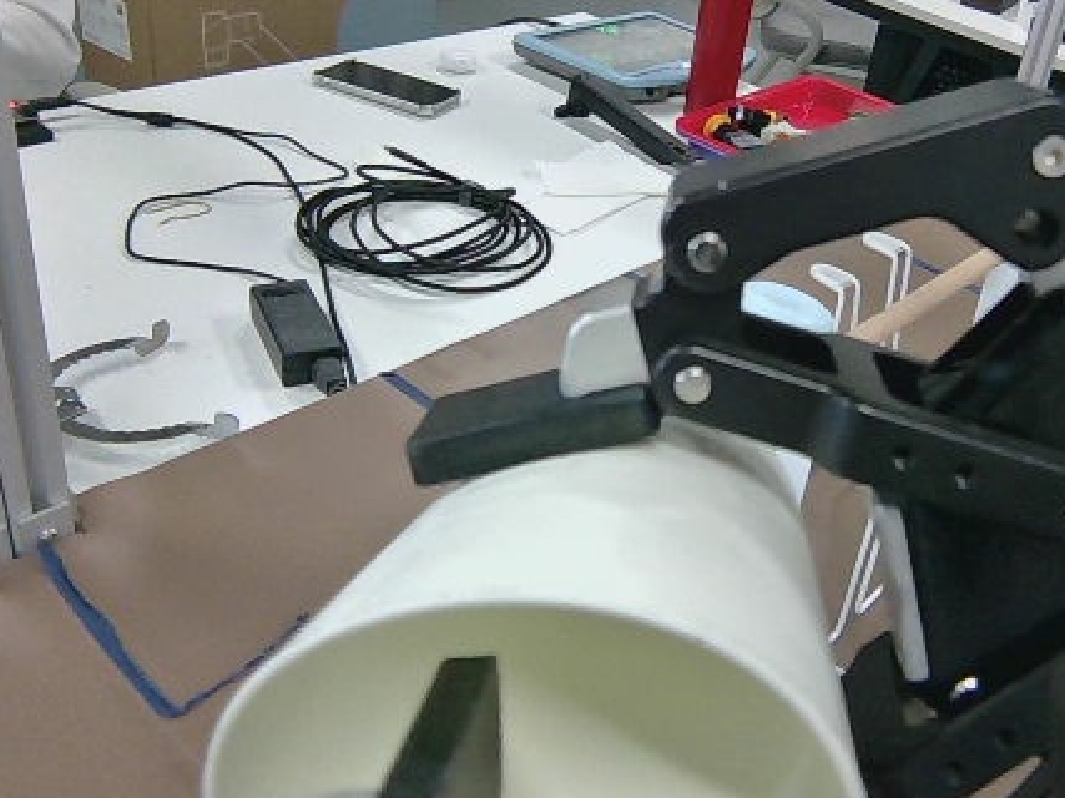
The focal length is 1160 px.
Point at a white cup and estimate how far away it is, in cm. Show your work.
Location: (632, 579)
Edge pixels: (285, 650), (826, 650)
Span in the image = 826 - 285 = 541 px
Physical span ≈ 6.1 cm
Distance = focal length * physical span / span in the image = 1160 * 6.1 / 541 = 13.1 cm
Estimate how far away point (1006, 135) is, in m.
0.152
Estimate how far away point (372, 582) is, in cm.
13.4
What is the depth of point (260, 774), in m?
0.139
